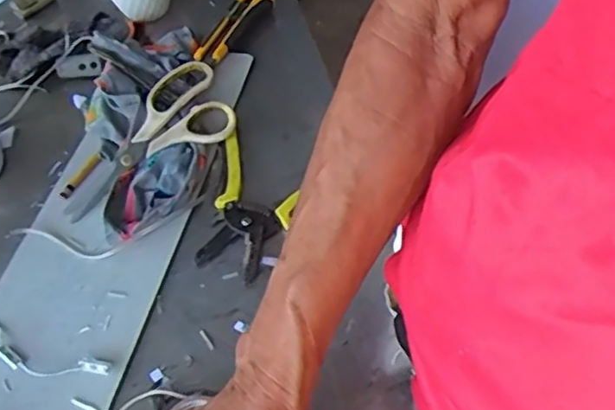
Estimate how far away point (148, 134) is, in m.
0.594
